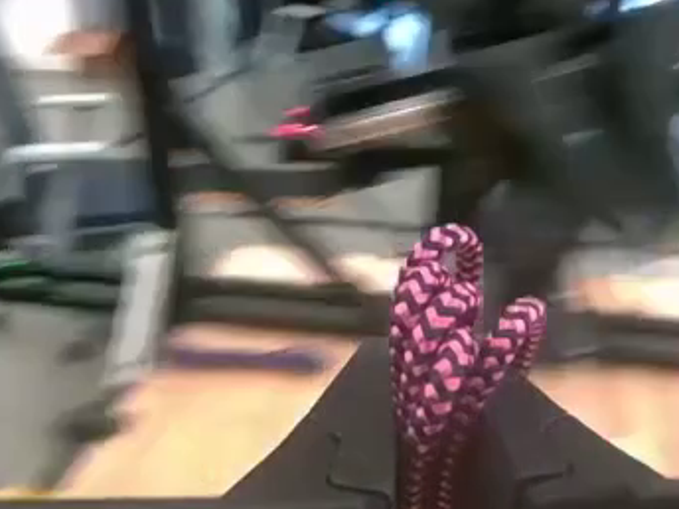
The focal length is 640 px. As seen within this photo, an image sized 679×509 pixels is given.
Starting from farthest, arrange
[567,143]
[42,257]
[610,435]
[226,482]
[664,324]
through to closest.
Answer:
[42,257]
[664,324]
[610,435]
[226,482]
[567,143]

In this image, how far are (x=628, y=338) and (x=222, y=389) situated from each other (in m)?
0.405

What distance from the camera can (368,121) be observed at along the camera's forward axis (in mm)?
215

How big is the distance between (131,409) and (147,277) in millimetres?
134

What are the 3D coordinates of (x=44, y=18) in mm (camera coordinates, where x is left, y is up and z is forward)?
(2284, 1827, 4981)

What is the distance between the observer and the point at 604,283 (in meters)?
0.739

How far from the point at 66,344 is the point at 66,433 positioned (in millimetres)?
1728

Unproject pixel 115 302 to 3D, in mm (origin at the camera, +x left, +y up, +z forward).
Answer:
(250, -54, 719)

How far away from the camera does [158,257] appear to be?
65.0cm

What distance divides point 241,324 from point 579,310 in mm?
362

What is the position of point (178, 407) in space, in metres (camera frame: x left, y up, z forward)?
(0.145, -0.138, 0.581)

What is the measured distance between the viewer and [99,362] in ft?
6.748

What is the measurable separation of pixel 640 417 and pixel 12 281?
684 mm

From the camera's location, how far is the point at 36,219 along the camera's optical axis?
78.5 centimetres

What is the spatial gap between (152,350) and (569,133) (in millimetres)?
530

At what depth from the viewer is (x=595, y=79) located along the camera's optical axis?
204 millimetres

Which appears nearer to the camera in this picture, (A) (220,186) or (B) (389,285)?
(A) (220,186)

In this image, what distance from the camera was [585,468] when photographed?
6.3cm

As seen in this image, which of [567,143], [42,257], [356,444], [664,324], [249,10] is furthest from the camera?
[249,10]

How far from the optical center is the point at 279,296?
717 millimetres

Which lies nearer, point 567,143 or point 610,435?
point 567,143

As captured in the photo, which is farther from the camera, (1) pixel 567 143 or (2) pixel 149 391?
(2) pixel 149 391

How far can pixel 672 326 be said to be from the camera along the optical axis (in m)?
0.657
